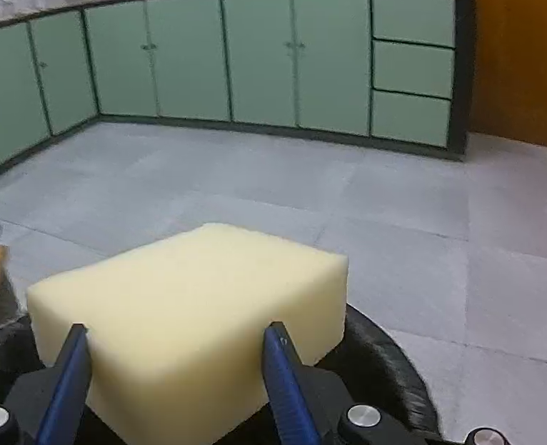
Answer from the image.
Checking the spot at pixel 143,260 against the spot at pixel 284,137, the one with less depth is the spot at pixel 143,260.
Looking through the camera, the spot at pixel 546,236 is about 140 cm away.
The distance from the camera to the spot at pixel 13,25 comes out to 180 cm.
The range from the camera to the spot at pixel 343,113 is 204 cm.
The spot at pixel 190,200 is at a depth of 164 cm.
